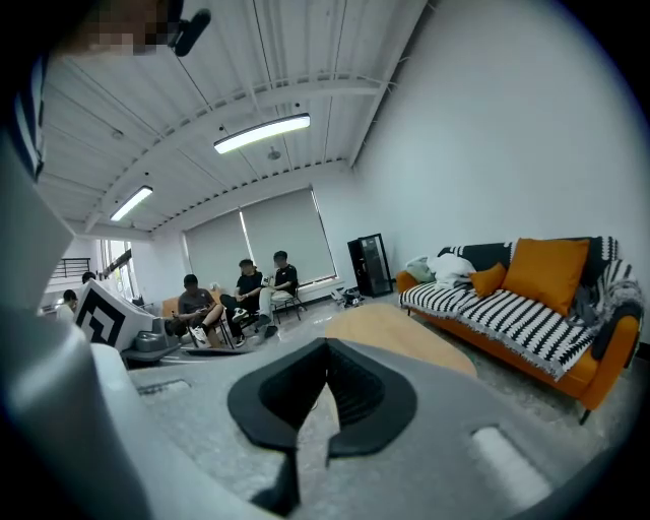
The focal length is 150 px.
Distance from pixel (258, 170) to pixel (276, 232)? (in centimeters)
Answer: Looks like 132 cm.
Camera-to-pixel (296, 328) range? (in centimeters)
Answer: Close to 214 cm.
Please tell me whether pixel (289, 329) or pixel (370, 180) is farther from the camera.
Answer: Looks like pixel (370, 180).
